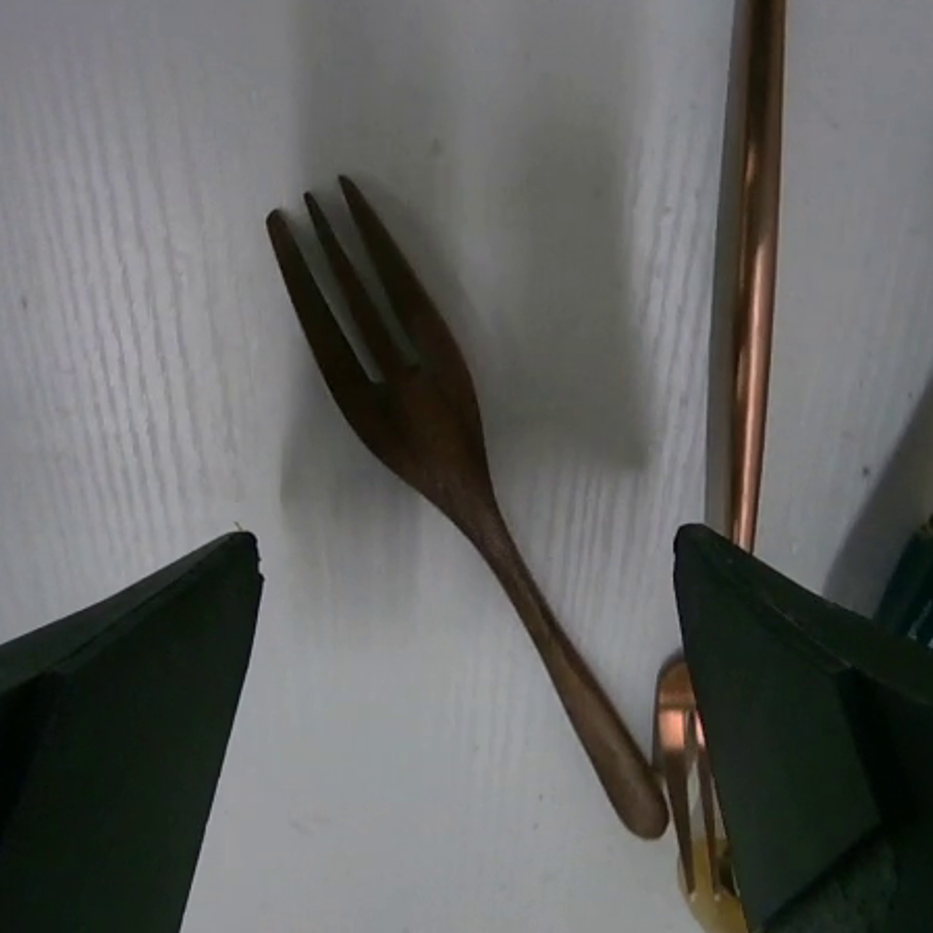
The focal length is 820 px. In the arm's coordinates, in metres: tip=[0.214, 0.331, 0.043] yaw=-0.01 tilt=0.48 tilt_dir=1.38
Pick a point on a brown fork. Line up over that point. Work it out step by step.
Brown fork: pixel (414, 416)
Going straight down, the gripper lands at: (461, 510)
Gap right in the image ≈ -0.008 m
Gap up in the image ≈ 0.022 m
Image right, in the arm's axes = (cos(yaw), sin(yaw)) = (cos(-0.01), sin(-0.01)) = (1.000, -0.010)
Image up, in the arm's axes = (-sin(yaw), cos(yaw)) = (0.010, 1.000)
Move = gap right · image right + gap up · image up = -0.008 · (1.000, -0.010) + 0.022 · (0.010, 1.000) = (-0.008, 0.022) m
New position = tip + move = (0.214, 0.331) + (-0.008, 0.022) = (0.206, 0.353) m
Length of the move = √((-0.008)² + 0.022²) = 0.023 m
Already lined up (within 0.02 m)? 0.023 ≥ 0.02, so no
